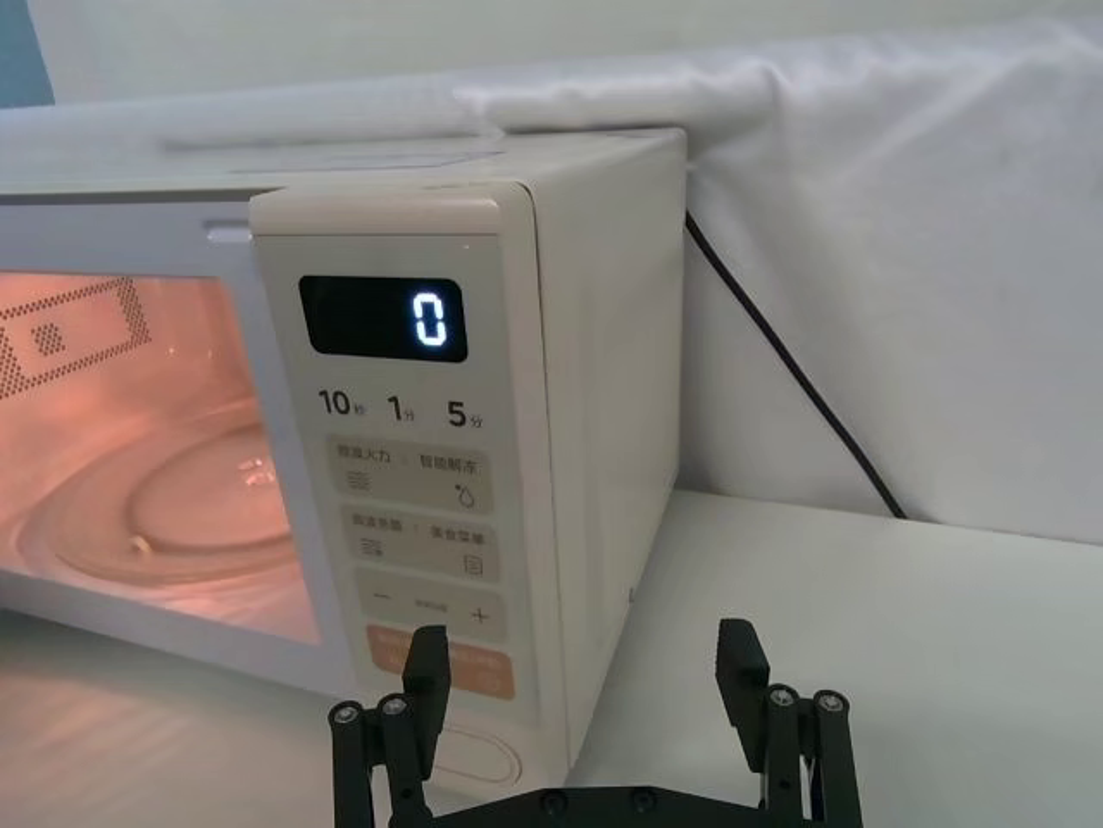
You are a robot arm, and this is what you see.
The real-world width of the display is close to 0.023 m.
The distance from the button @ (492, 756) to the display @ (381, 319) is 0.174 m.
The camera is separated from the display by 0.193 m.
